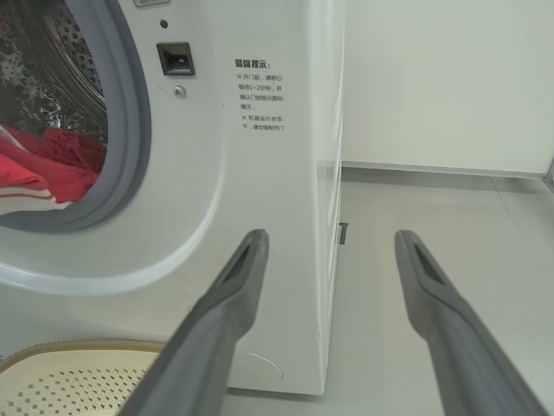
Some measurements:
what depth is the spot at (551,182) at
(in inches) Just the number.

29.2

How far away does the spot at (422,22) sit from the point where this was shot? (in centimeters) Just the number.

62.7

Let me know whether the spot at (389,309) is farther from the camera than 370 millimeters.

yes

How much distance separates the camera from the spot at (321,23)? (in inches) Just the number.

7.7

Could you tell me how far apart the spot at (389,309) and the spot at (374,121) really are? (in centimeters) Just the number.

45.7

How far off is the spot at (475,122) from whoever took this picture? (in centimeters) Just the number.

72.5

